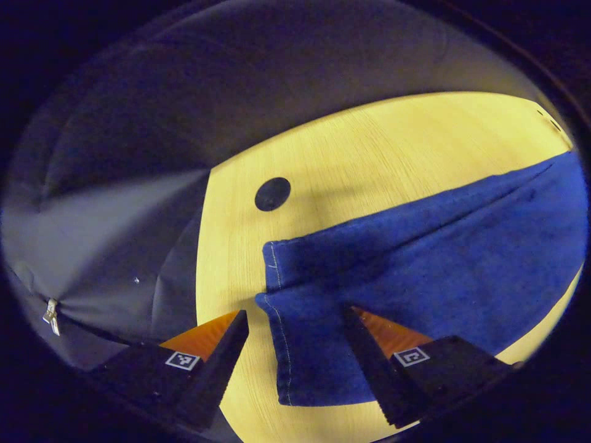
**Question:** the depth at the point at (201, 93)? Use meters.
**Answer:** 0.185 meters

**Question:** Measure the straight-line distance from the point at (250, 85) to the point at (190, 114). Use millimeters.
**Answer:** 98 millimeters

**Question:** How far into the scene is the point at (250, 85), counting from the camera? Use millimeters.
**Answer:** 199 millimeters

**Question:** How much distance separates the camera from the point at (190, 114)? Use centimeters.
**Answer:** 21.8 centimeters

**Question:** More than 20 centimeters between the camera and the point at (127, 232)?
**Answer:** yes

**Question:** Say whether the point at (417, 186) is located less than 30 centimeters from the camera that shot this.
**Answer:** yes

